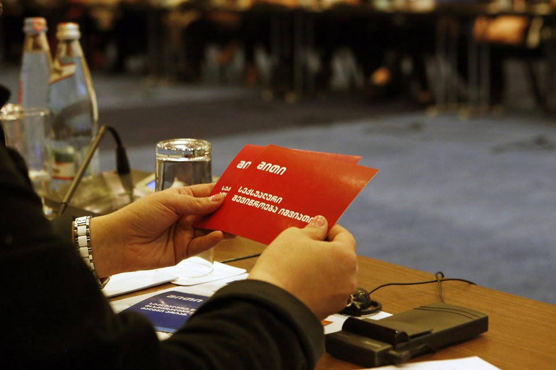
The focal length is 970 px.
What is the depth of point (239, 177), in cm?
94.6
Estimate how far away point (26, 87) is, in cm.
148.8
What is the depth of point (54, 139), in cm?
144.6
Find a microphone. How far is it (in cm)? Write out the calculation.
Pixel: (87, 159)
Endpoints: (57, 215), (120, 139)
Size in the image = √((120 − 57)² + (215 − 139)²) = 99 px
Actual size ≈ 13.1 cm
Depth = focal length × actual size ÷ size in the image = 970 × 13.1 ÷ 99 = 128.4 cm
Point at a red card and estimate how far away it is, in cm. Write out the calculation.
Pixel: (284, 190)
Endpoints: (195, 225), (377, 171)
Size in the image = √((377 − 195)² + (225 − 171)²) = 190 px
Actual size ≈ 17.8 cm
Depth = focal length × actual size ÷ size in the image = 970 × 17.8 ÷ 190 = 90.9 cm
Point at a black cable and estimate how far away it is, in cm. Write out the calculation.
Pixel: (429, 281)
Endpoints: (369, 292), (474, 282)
Size in the image = √((474 − 369)² + (292 − 282)²) = 105 px
Actual size ≈ 11.6 cm
Depth = focal length × actual size ÷ size in the image = 970 × 11.6 ÷ 105 = 107.2 cm
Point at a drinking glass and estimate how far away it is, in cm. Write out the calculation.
Pixel: (186, 173)
Endpoints: (179, 139), (198, 276)
Size in the image = √((198 − 179)² + (276 − 139)²) = 138 px
Actual size ≈ 15.6 cm
Depth = focal length × actual size ÷ size in the image = 970 × 15.6 ÷ 138 = 109.7 cm
